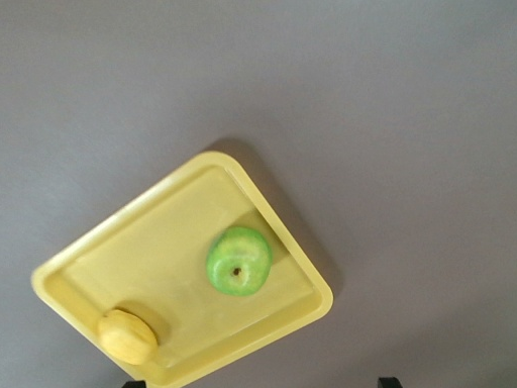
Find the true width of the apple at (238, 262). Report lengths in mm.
71
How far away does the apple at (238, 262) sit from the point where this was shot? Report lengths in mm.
440
